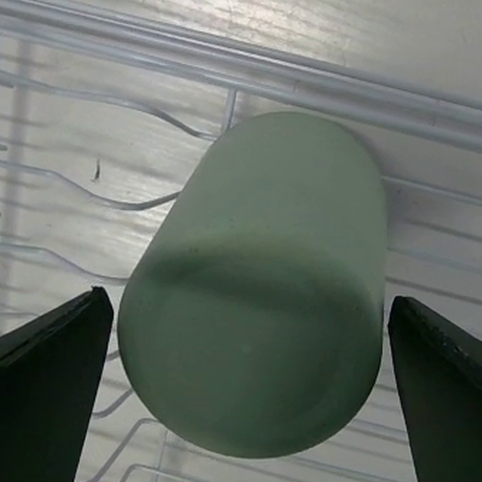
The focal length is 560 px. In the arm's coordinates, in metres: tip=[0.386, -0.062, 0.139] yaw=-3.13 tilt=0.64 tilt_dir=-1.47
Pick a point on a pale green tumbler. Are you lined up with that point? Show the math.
Pale green tumbler: pixel (252, 310)
Where the gripper would land if lowered vertically: (248, 305)
Offset right in the image ~ 0.004 m
Offset up in the image ~ 0.010 m
Image right, in the arm's axes = (cos(yaw), sin(yaw)) = (cos(-3.13), sin(-3.13)) = (-1.000, -0.012)
Image up, in the arm's axes = (-sin(yaw), cos(yaw)) = (0.012, -1.000)
Move = offset right * image right + offset up * image up = 0.004 * (-1.000, -0.012) + 0.010 * (0.012, -1.000) = (-0.004, -0.010) m
New position = tip + move = (0.386, -0.062) + (-0.004, -0.010) = (0.382, -0.072) m
Distance to move = sqrt((-0.004)**2 + (-0.010)**2) = 0.011 m
Lined up (within 0.02 m)? 0.011 < 0.02, so yes
